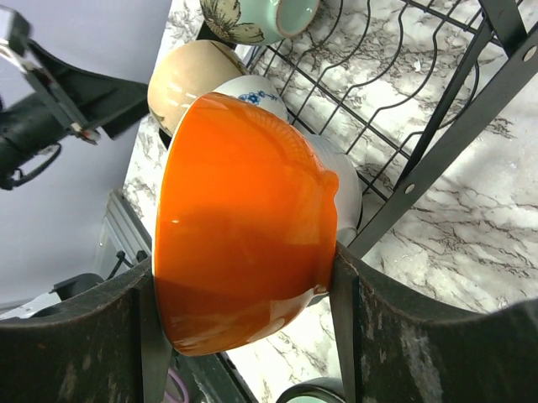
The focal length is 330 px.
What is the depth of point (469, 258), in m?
0.240
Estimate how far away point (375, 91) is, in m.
0.293
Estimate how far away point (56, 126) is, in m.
0.352
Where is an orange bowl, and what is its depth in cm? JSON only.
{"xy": [245, 237], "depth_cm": 10.4}
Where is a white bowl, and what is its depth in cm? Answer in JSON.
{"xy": [256, 90], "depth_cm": 28.1}
